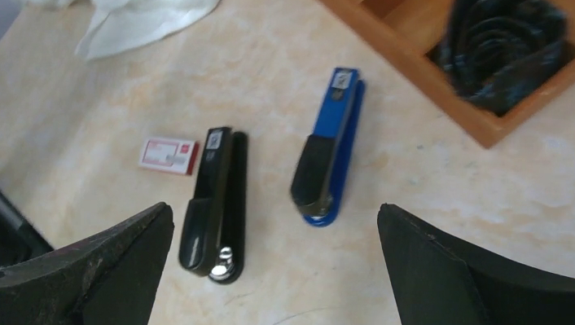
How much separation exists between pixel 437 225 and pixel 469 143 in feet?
0.259

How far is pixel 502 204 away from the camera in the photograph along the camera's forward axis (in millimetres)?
291

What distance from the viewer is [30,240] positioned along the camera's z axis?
0.439 m

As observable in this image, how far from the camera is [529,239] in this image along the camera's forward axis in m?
0.278

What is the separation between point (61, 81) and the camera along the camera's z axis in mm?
517

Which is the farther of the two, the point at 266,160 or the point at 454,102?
the point at 266,160

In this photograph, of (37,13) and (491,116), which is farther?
(37,13)

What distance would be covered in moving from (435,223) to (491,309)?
24.9 centimetres

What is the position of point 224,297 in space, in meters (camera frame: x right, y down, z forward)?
(-0.062, 0.132, 0.343)

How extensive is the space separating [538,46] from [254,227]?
286 mm

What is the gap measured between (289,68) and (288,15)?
0.073 meters

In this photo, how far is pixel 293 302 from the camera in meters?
0.321

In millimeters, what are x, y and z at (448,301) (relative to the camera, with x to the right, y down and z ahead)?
(41, 35, 89)

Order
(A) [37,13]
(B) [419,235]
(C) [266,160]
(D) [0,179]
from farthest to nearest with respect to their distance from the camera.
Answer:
(A) [37,13] > (D) [0,179] > (C) [266,160] > (B) [419,235]

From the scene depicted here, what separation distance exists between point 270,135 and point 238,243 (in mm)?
117

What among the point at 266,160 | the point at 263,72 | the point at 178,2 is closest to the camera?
the point at 266,160

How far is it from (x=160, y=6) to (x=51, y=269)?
1.551 feet

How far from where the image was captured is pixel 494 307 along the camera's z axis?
70 millimetres

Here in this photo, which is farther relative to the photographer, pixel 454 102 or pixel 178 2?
pixel 178 2

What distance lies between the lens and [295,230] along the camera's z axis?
1.115 feet

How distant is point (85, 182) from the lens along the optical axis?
17.43 inches

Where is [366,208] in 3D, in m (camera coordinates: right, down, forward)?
(0.072, 0.042, 0.325)

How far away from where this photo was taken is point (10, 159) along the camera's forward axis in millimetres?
503
